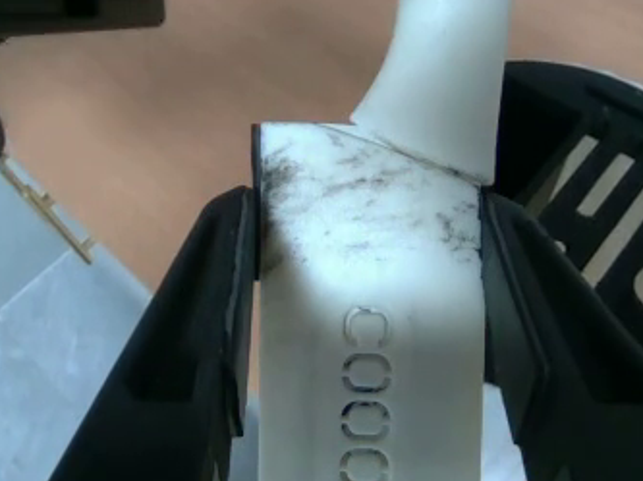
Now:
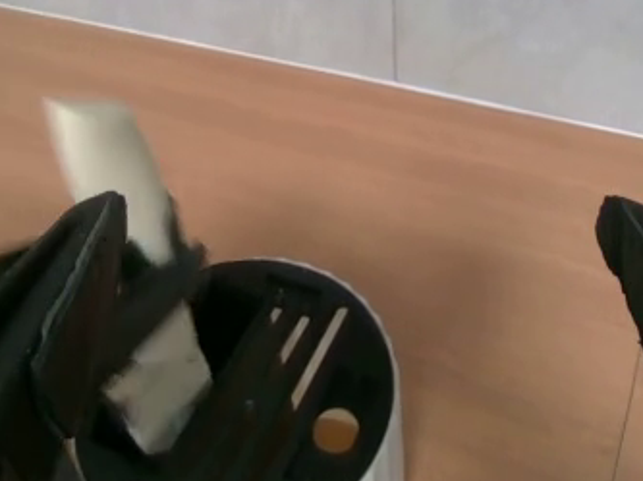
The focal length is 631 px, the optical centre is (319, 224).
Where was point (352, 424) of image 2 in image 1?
out of view
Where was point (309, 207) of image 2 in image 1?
[541, 42]
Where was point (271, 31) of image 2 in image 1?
out of view
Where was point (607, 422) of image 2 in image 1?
out of view
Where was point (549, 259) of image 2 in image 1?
out of view
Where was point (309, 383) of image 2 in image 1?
[636, 227]
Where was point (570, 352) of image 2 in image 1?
out of view
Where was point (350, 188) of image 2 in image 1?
[593, 29]
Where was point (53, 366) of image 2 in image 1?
on the gripper
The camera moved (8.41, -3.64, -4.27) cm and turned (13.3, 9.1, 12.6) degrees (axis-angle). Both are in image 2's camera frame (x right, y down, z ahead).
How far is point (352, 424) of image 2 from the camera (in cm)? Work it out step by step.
Same point in image 1: out of view, so can't triangulate
Depth ≈ 26.2 cm
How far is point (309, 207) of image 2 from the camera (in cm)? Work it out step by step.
Same point in image 1: (541, 42)
Lens distortion: small
Corrected for the turn = (541, 42) rotated by (-13.3, -9.1, -12.6) degrees = (401, 167)
Disparity in x = 401 − 309 = 92 px
Pixels from centre = 401 − 319 = 82 px
Depth = (focal length × move right − pixels from centre × move ahead) / disparity = (631 × 8.41 − 82 × (-4.27)) / 92 = (5306.71 − (-350.14)) / 92 = 5656.85 / 92 = 61.5 cm
